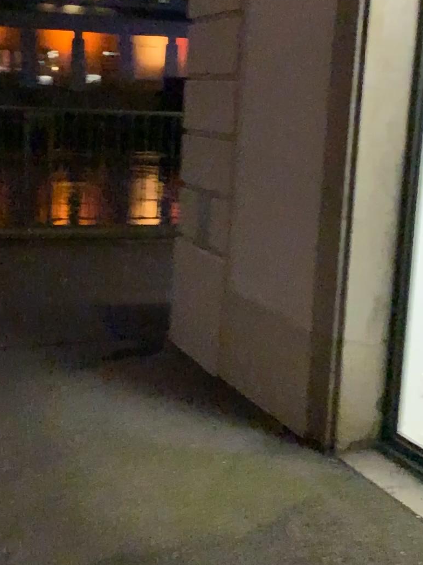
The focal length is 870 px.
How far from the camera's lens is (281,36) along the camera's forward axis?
11.3ft

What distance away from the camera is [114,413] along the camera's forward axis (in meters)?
3.60

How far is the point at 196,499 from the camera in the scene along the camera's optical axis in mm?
2894

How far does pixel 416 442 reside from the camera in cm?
350

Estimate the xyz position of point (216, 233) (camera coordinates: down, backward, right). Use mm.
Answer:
(-228, -4025, 23)

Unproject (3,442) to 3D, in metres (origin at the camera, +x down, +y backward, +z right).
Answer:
(0.60, -3.28, -0.78)

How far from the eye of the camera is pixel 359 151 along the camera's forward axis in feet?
10.0

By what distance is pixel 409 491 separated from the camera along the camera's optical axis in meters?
2.96

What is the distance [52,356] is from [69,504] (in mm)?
1516

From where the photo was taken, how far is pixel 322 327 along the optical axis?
3.26 m

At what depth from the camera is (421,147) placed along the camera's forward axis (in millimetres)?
3189

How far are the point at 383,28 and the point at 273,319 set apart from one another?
48.5 inches

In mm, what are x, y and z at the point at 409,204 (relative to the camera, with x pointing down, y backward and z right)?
(-288, -3229, 726)

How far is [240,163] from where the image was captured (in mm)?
3881

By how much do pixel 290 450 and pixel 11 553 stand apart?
1169mm
